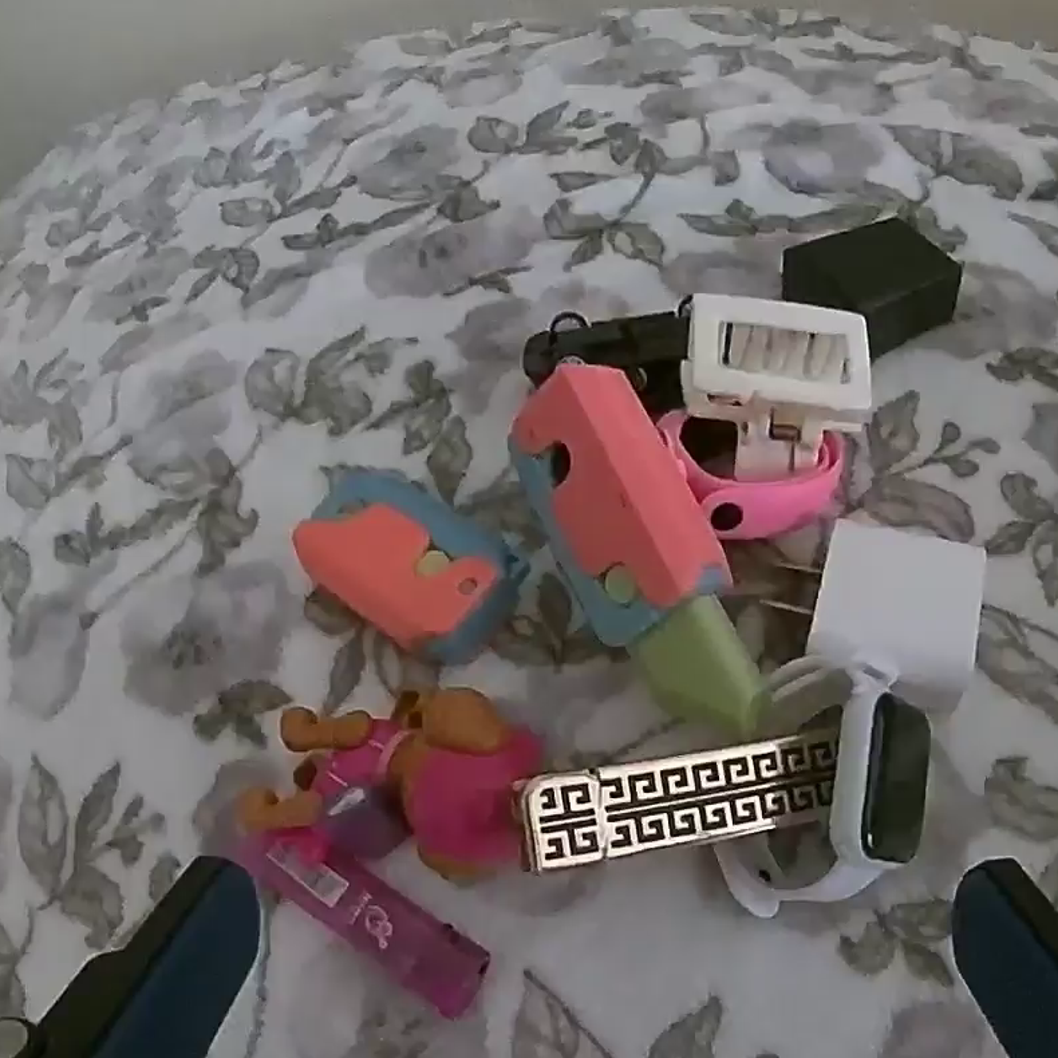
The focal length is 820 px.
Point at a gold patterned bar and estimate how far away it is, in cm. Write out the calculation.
Position in the image: (778, 782)
Opposite edges: (674, 756), (689, 844)
Span in the image = sqrt((689 - 674)^2 + (844 - 756)^2) = 89 px
True span ≈ 1.9 cm
Distance from the camera = focal length * true span / span in the image = 820 * 1.9 / 89 = 17.5 cm
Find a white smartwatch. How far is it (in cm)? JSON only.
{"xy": [883, 751], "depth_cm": 16.8}
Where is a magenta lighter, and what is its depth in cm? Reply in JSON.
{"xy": [429, 958], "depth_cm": 18.9}
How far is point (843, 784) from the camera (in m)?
0.164
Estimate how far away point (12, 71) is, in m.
0.553
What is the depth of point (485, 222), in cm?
31.5
